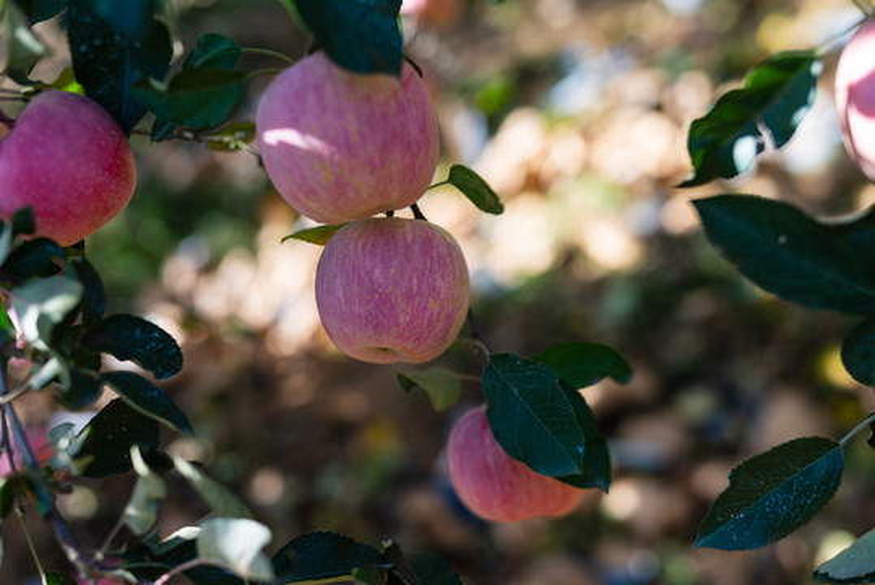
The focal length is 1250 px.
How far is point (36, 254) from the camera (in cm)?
51.3
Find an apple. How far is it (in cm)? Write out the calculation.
Position in the image: (348, 140)
Opposite edges: (257, 124), (437, 155)
Size in pixels = √((437 - 257)² + (155 - 124)²) = 183 px
Physical size ≈ 7.9 cm
Distance = focal length × physical size / size in pixels = 1250 × 7.9 / 183 = 54.0 cm
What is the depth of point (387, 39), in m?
0.50
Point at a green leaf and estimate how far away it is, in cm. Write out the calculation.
Position in the image: (773, 494)
Opposite edges: (697, 545), (840, 447)
Size in pixels = √((840 - 697)² + (545 - 447)²) = 173 px
Physical size ≈ 7.9 cm
Distance = focal length × physical size / size in pixels = 1250 × 7.9 / 173 = 57.1 cm
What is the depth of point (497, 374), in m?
0.61
